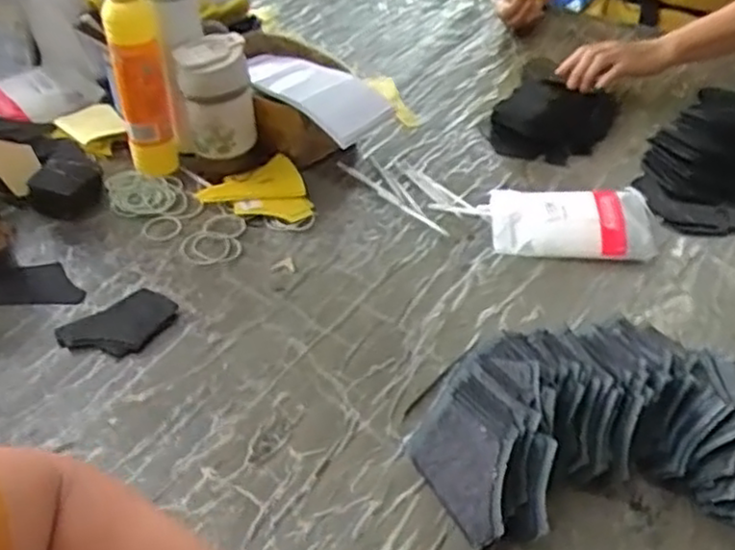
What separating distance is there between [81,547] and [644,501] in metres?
0.43

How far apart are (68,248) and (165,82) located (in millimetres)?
206

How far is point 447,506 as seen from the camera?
1.818ft

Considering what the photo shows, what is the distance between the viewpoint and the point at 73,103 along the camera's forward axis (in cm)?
95.0

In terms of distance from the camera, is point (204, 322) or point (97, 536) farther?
point (204, 322)

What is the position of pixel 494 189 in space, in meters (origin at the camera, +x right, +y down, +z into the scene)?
(0.154, -0.103, 0.872)

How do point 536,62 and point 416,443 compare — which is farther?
point 536,62

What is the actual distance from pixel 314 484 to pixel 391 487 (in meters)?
0.06

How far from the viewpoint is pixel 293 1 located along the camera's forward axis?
4.157 ft

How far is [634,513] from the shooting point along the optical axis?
0.55 m

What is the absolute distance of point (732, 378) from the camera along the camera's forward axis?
57.7 centimetres

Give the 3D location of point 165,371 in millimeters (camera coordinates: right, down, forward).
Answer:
(-182, 87, 652)

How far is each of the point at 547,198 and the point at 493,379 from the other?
311mm

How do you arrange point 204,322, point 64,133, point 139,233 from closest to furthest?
point 204,322 < point 139,233 < point 64,133

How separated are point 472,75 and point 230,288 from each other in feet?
1.83

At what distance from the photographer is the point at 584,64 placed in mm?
995

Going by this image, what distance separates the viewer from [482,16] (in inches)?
47.65

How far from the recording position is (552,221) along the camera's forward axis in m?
0.79

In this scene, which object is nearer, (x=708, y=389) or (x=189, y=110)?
(x=708, y=389)

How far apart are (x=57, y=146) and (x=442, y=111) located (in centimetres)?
50.3

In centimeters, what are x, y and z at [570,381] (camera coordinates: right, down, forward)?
(16.2, 8.5, 57.7)

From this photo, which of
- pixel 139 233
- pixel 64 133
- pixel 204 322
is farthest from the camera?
pixel 64 133

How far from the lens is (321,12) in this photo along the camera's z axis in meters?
1.23
